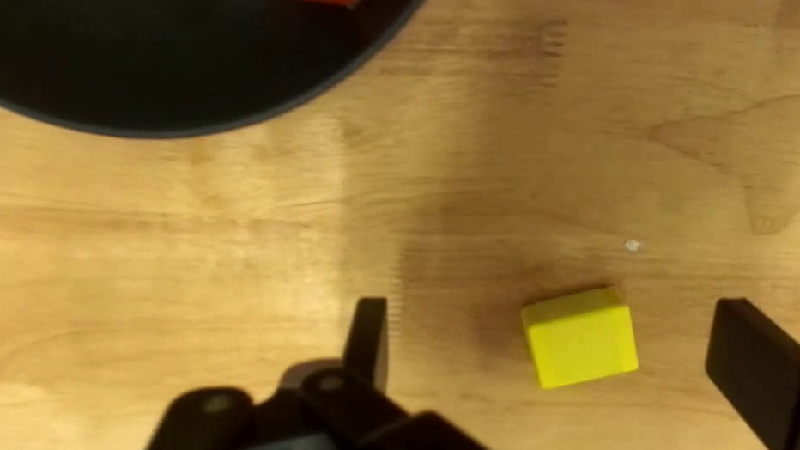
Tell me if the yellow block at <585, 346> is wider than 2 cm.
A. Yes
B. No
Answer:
A
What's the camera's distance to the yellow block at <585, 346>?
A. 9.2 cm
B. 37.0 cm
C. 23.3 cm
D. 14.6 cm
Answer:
C
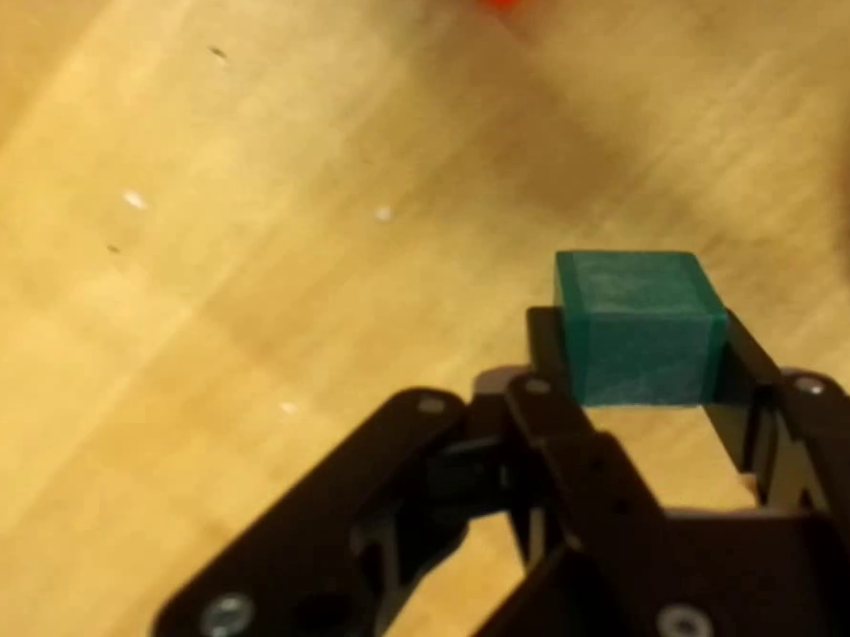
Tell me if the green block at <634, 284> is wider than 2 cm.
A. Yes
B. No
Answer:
A
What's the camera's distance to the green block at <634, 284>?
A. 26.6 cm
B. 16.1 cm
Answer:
B
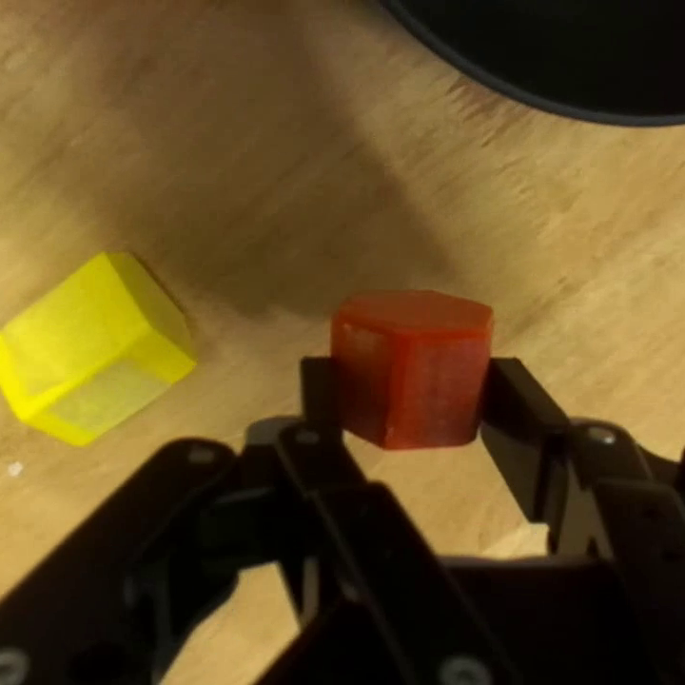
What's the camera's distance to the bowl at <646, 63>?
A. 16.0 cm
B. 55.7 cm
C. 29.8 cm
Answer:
A
